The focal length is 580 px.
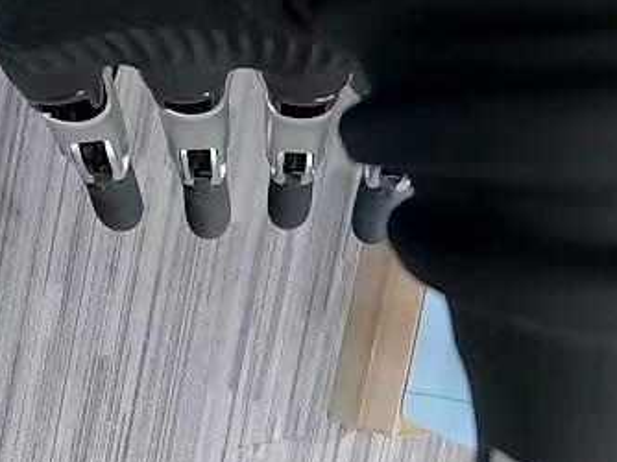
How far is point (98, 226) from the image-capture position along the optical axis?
0.699 metres

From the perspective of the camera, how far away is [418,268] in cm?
7.2

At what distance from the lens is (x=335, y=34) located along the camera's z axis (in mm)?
71

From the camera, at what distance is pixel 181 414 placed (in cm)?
83.5

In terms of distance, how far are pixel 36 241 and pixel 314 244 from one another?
57.4cm

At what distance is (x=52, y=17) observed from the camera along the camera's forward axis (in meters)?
0.089

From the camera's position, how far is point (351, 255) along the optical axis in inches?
48.23

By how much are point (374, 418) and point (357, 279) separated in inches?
11.57

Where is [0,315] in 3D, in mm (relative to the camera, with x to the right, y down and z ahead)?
(-336, 88, 594)

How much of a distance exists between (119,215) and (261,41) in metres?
0.089

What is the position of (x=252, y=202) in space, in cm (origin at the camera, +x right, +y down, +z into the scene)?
(-9.1, -4.4, 94.2)

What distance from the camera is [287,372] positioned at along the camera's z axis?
1066 millimetres

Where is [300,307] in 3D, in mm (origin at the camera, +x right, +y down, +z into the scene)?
(-15, 143, 1084)

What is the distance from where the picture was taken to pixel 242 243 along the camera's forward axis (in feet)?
3.045

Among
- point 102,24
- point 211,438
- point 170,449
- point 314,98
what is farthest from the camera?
point 211,438

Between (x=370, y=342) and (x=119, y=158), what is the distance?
110.5 centimetres

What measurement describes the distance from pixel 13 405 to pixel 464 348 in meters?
0.670

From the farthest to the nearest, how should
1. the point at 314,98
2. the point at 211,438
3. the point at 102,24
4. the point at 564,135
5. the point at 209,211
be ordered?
the point at 211,438 → the point at 209,211 → the point at 314,98 → the point at 102,24 → the point at 564,135

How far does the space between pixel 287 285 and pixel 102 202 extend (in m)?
0.889

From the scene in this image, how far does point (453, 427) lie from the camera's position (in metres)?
1.127

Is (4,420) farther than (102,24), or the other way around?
(4,420)

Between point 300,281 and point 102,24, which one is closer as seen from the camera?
point 102,24
